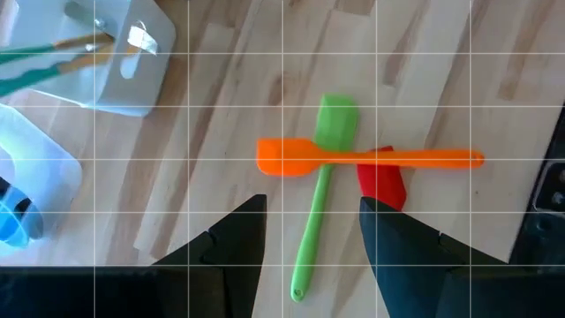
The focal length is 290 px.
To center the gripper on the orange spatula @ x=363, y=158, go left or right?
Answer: right
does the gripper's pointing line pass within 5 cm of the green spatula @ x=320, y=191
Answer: no
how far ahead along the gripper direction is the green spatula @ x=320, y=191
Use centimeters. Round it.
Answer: 16 cm
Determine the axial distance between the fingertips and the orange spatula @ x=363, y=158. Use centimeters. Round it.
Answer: 16 cm
